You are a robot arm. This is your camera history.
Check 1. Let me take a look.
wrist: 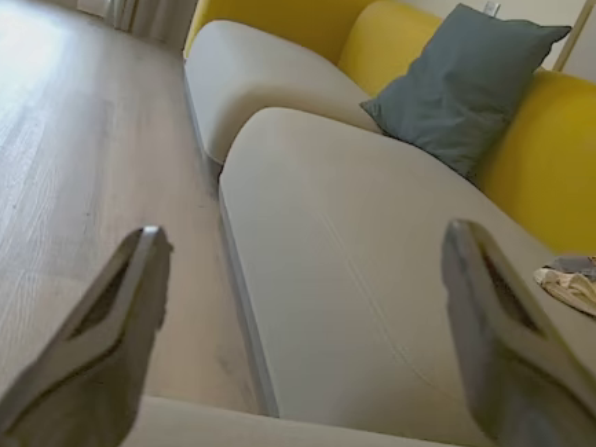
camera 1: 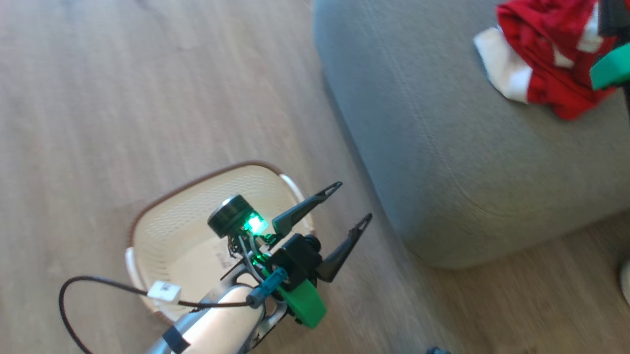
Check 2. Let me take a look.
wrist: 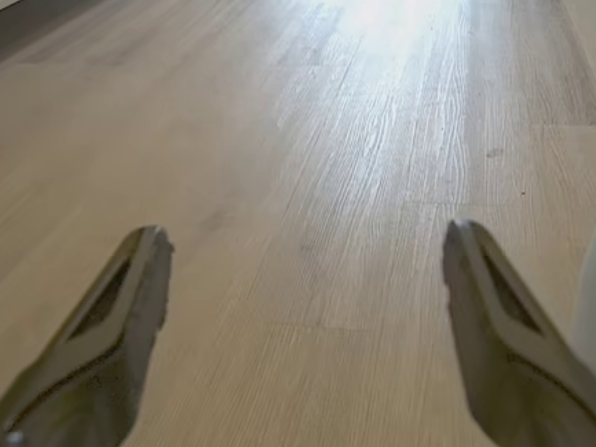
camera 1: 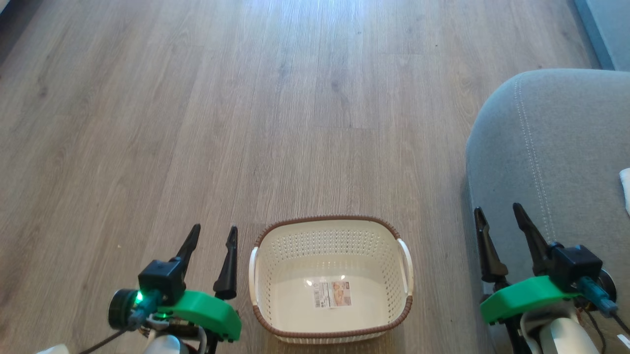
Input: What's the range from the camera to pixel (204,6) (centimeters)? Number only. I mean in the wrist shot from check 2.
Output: 203
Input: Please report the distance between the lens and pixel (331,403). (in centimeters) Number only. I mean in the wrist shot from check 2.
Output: 75
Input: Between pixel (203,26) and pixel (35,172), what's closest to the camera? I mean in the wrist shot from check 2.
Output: pixel (35,172)
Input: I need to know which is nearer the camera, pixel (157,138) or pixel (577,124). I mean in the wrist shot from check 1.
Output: pixel (577,124)
